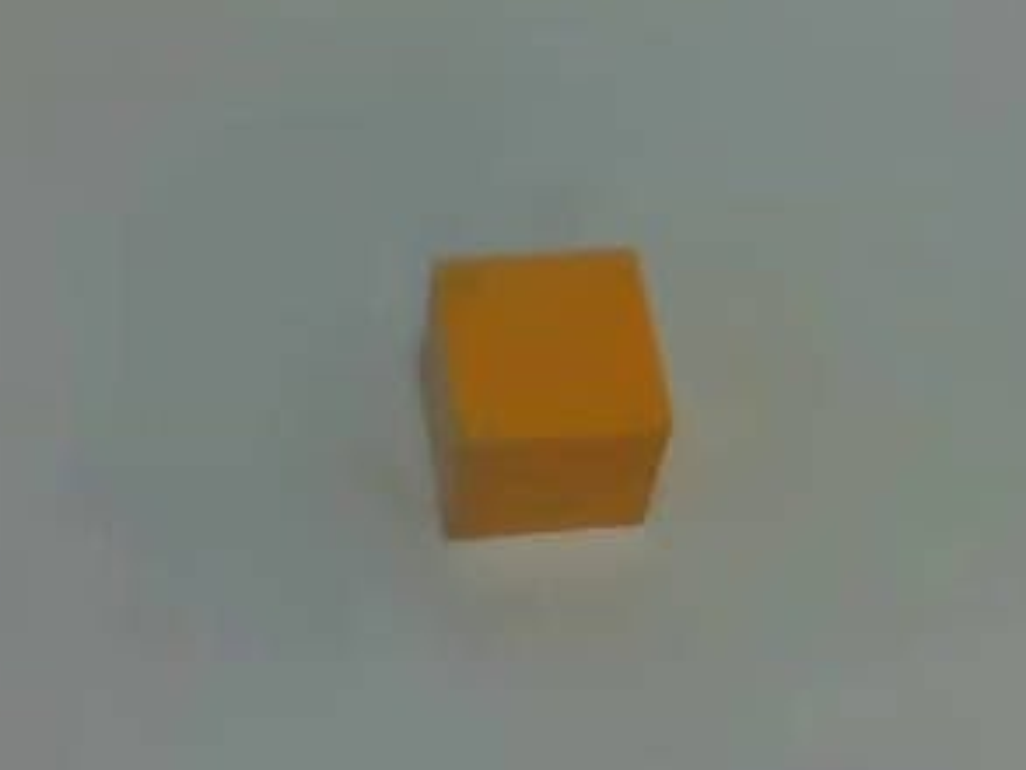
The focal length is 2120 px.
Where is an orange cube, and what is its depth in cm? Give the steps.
Pixel: (548, 383)
Edge pixels: (534, 256), (558, 528)
Apparent size = √((558 − 534)² + (528 − 256)²) = 273 px
True size ≈ 5.2 cm
Distance from the camera = focal length × true size / apparent size = 2120 × 5.2 / 273 = 40.4 cm
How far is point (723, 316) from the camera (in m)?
0.440
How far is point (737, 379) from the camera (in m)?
0.432
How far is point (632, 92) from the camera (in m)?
0.471
